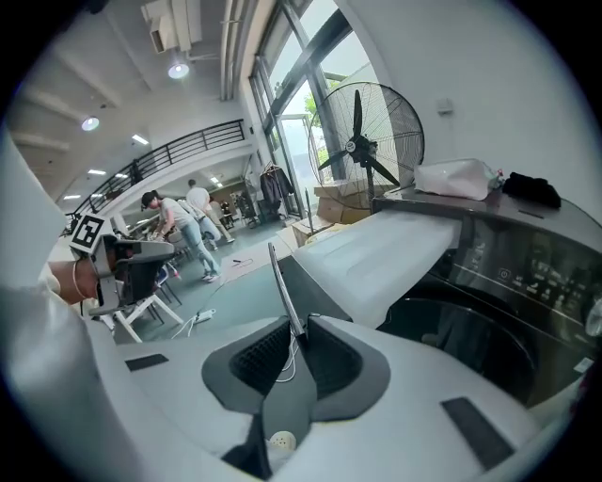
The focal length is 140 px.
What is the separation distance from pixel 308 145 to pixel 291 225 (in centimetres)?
198.9

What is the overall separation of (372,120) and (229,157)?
16.259ft

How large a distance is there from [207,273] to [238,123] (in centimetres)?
523.9

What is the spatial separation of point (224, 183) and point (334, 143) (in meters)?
4.735

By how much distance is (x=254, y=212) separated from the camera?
198.74 inches

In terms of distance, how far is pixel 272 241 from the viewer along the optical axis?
108.16 inches

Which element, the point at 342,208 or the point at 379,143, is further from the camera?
the point at 342,208

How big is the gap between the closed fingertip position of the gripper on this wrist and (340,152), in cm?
101.8

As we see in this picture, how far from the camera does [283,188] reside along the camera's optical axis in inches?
126.76

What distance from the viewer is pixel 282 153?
319.9 centimetres

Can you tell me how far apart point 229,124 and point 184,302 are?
220.77 inches

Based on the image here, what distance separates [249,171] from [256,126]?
1.829 meters

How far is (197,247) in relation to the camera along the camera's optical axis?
1704mm

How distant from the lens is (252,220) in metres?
4.983

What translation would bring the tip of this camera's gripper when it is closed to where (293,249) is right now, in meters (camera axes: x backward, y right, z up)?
(-2.038, -0.110, -0.015)

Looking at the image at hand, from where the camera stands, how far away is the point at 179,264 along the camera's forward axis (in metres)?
3.094

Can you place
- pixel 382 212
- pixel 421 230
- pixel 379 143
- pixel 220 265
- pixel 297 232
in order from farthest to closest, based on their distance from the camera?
pixel 220 265, pixel 297 232, pixel 379 143, pixel 382 212, pixel 421 230

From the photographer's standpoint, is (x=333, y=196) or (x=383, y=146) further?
(x=333, y=196)

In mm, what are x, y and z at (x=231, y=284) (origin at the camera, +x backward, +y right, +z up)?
(-1715, -898, -525)

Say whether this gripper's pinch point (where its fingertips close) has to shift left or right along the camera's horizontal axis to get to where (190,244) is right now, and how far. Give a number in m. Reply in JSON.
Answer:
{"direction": "left", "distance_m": 1.501}

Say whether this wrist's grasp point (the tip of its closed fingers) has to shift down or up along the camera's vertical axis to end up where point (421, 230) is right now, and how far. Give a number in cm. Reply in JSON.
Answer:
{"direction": "up", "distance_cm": 7.8}

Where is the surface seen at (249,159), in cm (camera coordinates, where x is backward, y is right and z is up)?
(-471.9, -191.8, 320.0)

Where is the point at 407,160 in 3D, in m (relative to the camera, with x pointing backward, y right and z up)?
(-0.593, 0.577, 0.453)

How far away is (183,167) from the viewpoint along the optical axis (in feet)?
11.416

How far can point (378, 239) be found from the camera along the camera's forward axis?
8.88 inches

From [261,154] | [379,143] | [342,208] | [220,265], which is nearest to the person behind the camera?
[379,143]

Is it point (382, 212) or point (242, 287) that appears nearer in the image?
point (382, 212)
